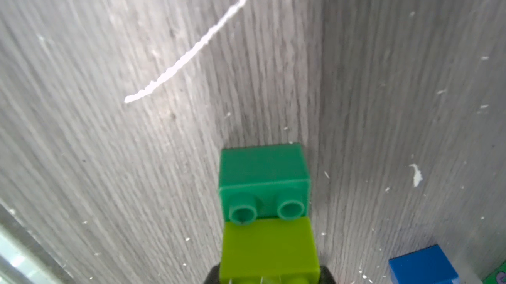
Suppose a sound pulse were emitted from the camera. Which would it hit sooner, the blue brick near x=425, y=279 or the green brick near x=263, y=174? The green brick
With col = int(2 * x / width), which index would the blue brick near x=425, y=279 get, column 0 or column 1? Column 1
Which would be the incorrect pick if the instruction was 'take the one on the right in this view', the blue brick near x=425, y=279 or the green brick near x=263, y=174? The green brick
Pulling a blind down over this picture from the top, which disappears first: the green brick near x=263, y=174 or the blue brick near x=425, y=279? The green brick
